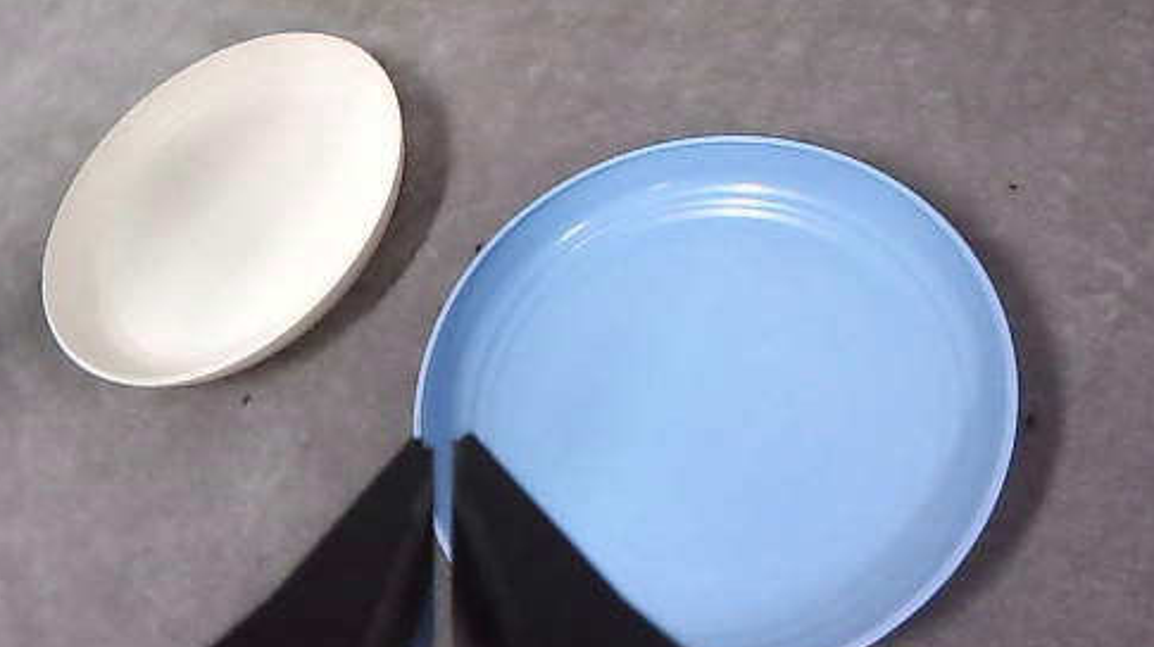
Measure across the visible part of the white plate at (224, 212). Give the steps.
Physical size ≈ 19.6 cm
Opposite edges: (76, 362), (376, 62)
Size in pixels = √((376 − 76)² + (362 − 62)²) = 424 px
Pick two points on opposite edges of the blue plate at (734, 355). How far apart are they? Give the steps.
Physical size ≈ 19.3 cm
Opposite edges: (471, 268), (988, 515)
Size in pixels = √((988 − 471)² + (515 − 268)²) = 573 px
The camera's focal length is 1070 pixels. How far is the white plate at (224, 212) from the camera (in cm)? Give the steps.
Depth = focal length × physical size ÷ size in pixels = 1070 × 19.6 ÷ 424 = 49.5 cm
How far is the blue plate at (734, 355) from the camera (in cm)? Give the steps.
Depth = focal length × physical size ÷ size in pixels = 1070 × 19.3 ÷ 573 = 36.0 cm
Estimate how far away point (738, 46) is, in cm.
46.2
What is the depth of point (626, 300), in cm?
40.7
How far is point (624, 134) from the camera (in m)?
0.462
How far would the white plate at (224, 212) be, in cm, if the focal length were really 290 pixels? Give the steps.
Depth = focal length × physical size ÷ size in pixels = 290 × 19.6 ÷ 424 = 13.4 cm
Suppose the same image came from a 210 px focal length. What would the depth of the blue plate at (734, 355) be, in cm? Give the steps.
Depth = focal length × physical size ÷ size in pixels = 210 × 19.3 ÷ 573 = 7.1 cm
